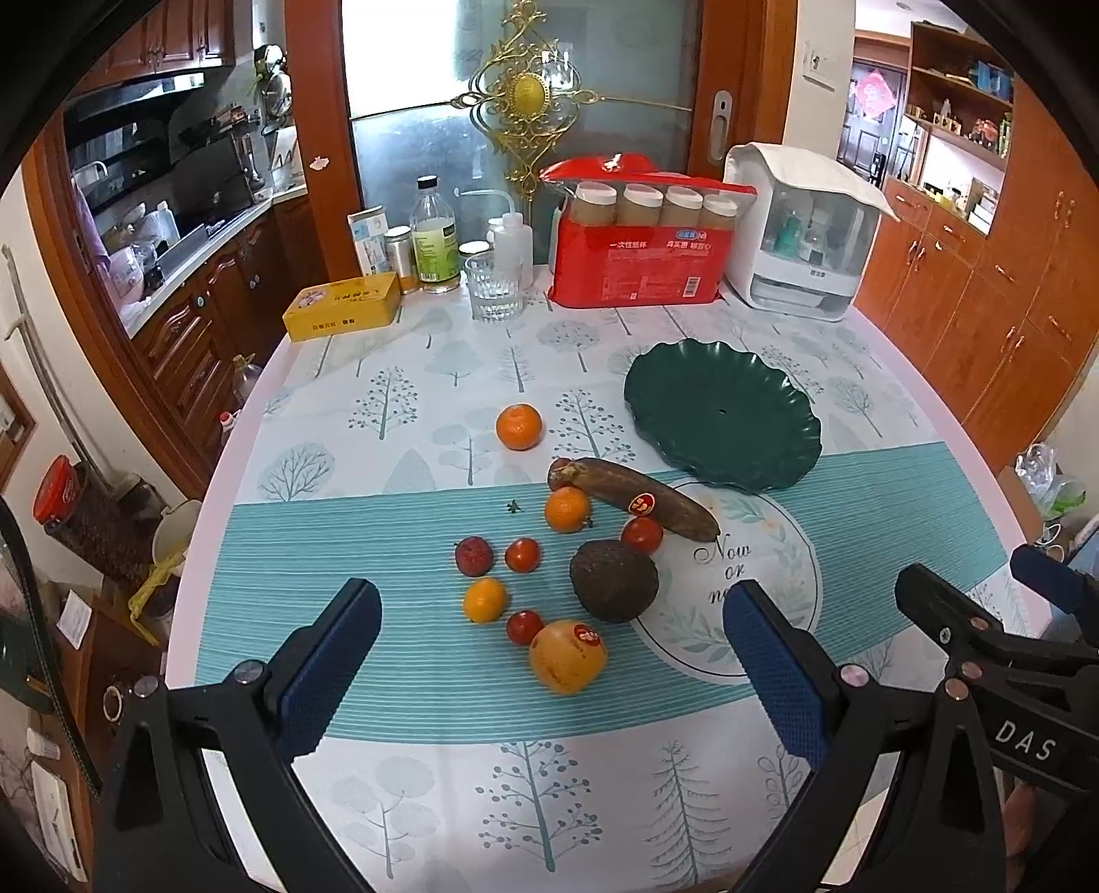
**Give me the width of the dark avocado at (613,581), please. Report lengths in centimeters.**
The estimated width of the dark avocado at (613,581) is 6.8 centimeters.

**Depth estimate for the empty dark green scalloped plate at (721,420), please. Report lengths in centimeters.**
The camera is separated from the empty dark green scalloped plate at (721,420) by 45.2 centimeters.

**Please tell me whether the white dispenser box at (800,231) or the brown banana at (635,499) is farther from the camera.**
Between the brown banana at (635,499) and the white dispenser box at (800,231), the one that lies farther from the camera is the white dispenser box.

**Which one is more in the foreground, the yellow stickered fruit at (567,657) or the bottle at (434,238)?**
Of the yellow stickered fruit at (567,657) and the bottle at (434,238), the shallower in depth is the yellow stickered fruit.

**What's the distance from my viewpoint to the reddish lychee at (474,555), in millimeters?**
From where the picture was taken, the reddish lychee at (474,555) is about 326 millimeters away.

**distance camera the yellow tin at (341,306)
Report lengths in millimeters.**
Seen from the camera, the yellow tin at (341,306) lies at a depth of 552 millimeters.

